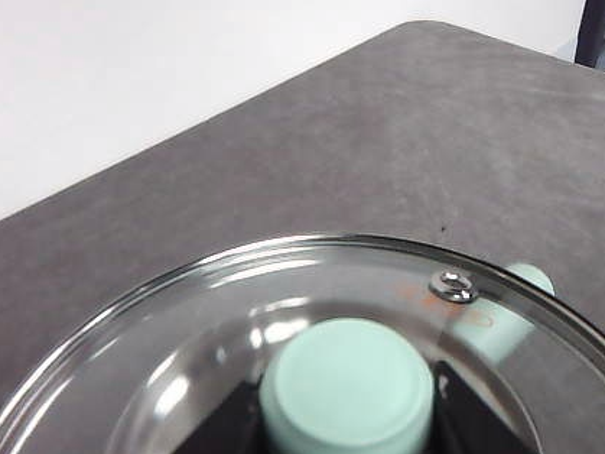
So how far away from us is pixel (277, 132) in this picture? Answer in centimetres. Around 67.0 cm
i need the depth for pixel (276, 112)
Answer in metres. Around 0.702 m
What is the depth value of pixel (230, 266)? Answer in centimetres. Around 18.8 cm
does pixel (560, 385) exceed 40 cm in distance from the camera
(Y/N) N
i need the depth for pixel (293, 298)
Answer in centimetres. Around 18.5 cm
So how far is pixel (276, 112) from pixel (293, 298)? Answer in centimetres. Around 53.7 cm
